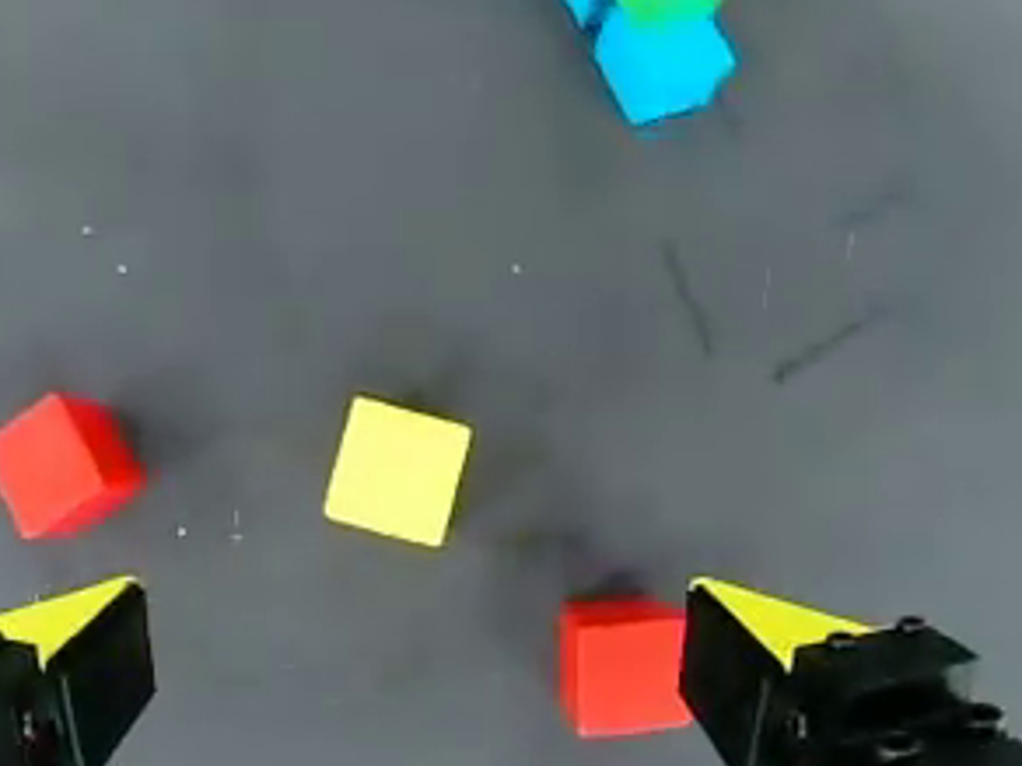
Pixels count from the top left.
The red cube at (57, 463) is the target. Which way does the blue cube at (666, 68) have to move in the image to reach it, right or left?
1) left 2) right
1
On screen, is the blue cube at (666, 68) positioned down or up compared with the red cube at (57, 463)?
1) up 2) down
1
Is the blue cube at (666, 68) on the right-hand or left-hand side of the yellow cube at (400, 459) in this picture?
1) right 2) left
1
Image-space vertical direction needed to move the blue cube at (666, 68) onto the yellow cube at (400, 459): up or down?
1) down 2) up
1
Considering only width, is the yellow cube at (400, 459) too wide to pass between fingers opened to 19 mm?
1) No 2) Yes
2
